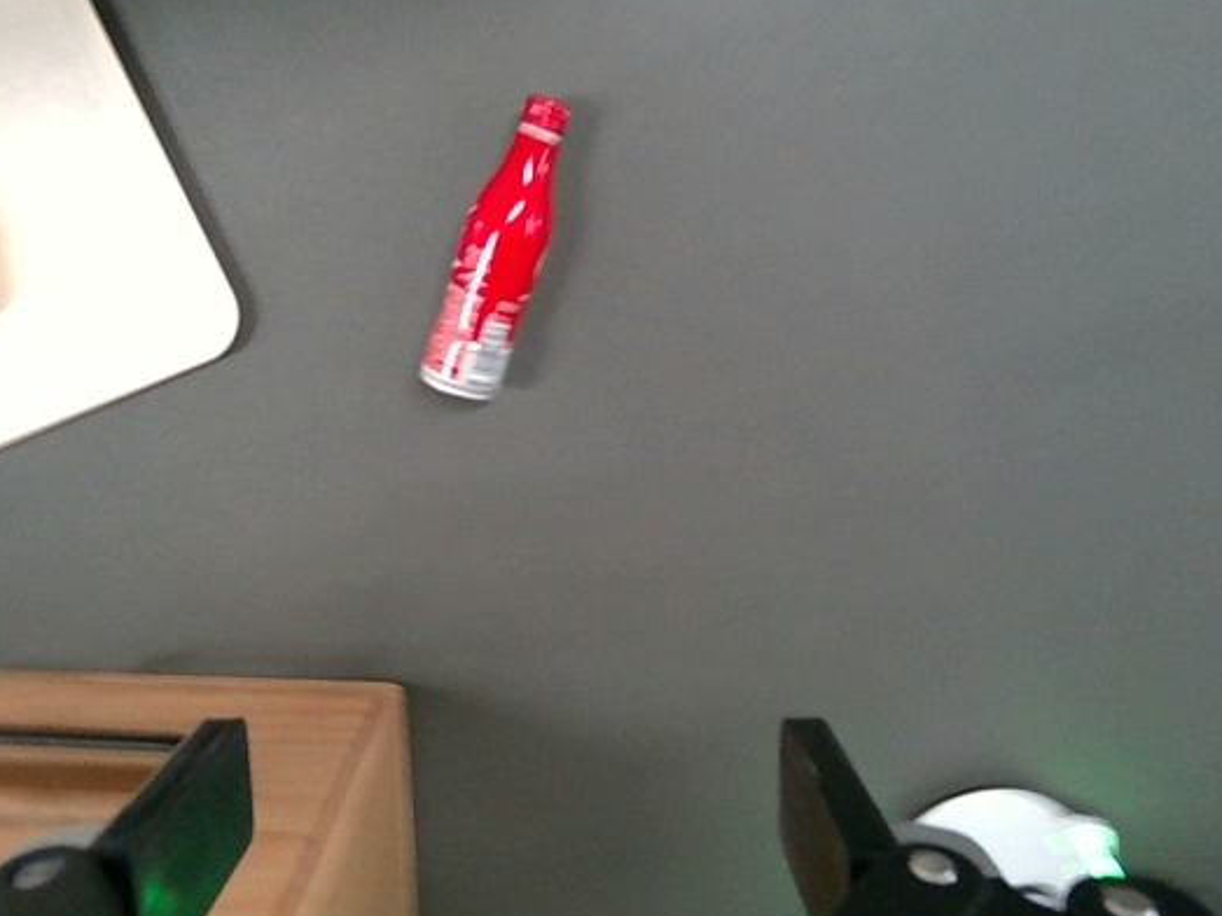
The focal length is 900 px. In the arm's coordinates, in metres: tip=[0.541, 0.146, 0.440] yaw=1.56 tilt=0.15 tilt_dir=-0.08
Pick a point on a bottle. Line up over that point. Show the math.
Bottle: pixel (501, 248)
Where the gripper would land: (555, 316)
Error right in the image ~ -0.030 m
Error up in the image ~ 0.049 m
Image right, in the arm's axes = (cos(yaw), sin(yaw)) = (cos(1.56), sin(1.56)) = (0.011, 1.000)
Image up, in the arm's axes = (-sin(yaw), cos(yaw)) = (-1.000, 0.011)
Move = error right * image right + error up * image up = -0.030 * (0.011, 1.000) + 0.049 * (-1.000, 0.011) = (-0.049, -0.029) m
New position = tip + move = (0.541, 0.146) + (-0.049, -0.029) = (0.492, 0.117) m
Length of the move = sqrt((-0.049)**2 + (-0.029)**2) = 0.057 m
Lined up to begin with (within 0.02 m)? 0.057 >= 0.02, so no
